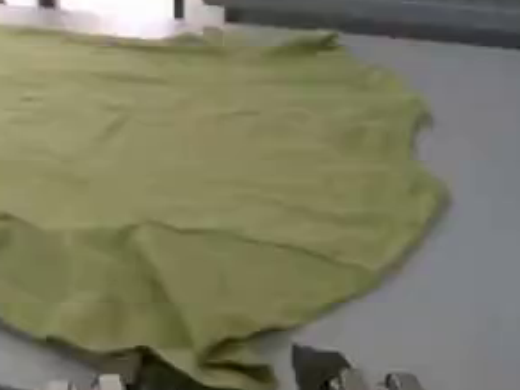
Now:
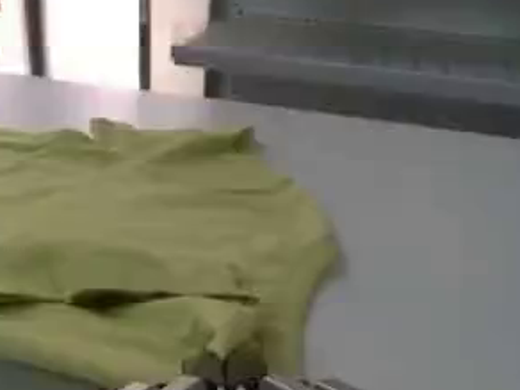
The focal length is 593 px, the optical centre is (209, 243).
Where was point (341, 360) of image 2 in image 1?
[468, 214]
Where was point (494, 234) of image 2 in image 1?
out of view
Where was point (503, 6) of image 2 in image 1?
out of view
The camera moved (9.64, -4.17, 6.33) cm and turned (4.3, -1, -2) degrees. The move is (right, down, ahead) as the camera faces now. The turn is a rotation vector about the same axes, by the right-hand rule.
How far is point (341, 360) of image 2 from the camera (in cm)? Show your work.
In image 1: (468, 214)
Lens distortion: small
With the camera's turn undone = (468, 214) rotated by (-4.3, 1, 2) degrees = (480, 268)
Parallax in x = 480 - 341 = 139 px
Pixels from centre = 480 - 209 = 271 px
Depth = (focal length * move right - pixels from centre * move ahead) / parallax = (593 * 9.64 - 271 * 6.33) / 139 = (5716.52 - 1715.43) / 139 = 4001.09 / 139 = 28.8 cm
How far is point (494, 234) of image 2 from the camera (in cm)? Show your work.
In image 1: out of view, so can't triangulate
Depth ~ 40.5 cm
